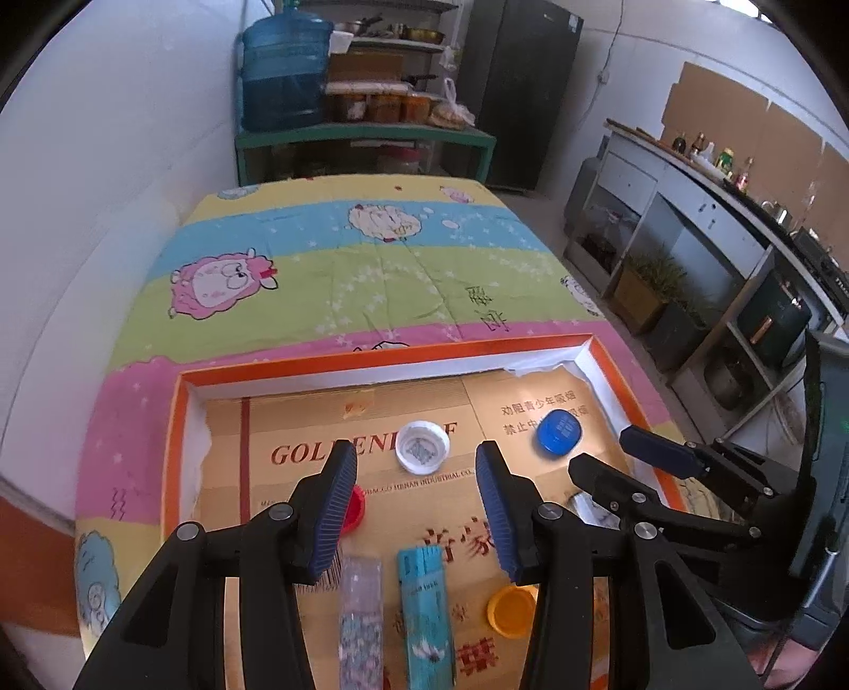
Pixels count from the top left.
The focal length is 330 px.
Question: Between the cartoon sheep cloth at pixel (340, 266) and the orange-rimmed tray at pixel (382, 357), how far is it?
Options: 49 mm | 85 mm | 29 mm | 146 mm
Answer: 146 mm

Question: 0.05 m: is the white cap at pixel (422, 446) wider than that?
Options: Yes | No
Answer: No

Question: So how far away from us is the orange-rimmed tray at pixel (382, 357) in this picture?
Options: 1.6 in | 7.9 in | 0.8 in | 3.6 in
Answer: 7.9 in

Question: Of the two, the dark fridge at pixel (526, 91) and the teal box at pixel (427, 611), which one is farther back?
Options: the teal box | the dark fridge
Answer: the dark fridge

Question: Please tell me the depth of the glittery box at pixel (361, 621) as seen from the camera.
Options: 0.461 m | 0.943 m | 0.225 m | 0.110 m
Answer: 0.110 m

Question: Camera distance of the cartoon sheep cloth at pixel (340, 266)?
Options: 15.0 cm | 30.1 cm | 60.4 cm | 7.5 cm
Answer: 30.1 cm

